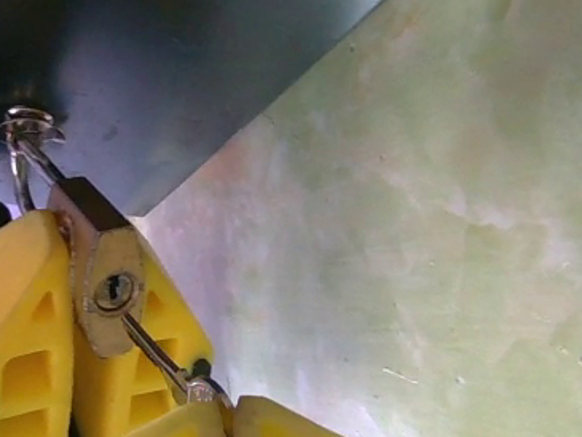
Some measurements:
[INFO] measured depth of the spot at pixel x=209, y=176: 32.1 centimetres
[INFO] the key near x=163, y=361 z distance from camera: 12.8 centimetres
[INFO] less depth (the spot at pixel x=147, y=287 vs the spot at pixel x=415, y=267): The spot at pixel x=147, y=287
[INFO] the spot at pixel x=166, y=11 / the key near x=163, y=361 distance: 7.0 centimetres
[INFO] depth difference (the spot at pixel x=550, y=163 farther than the padlock near x=101, y=270): 2.2 centimetres
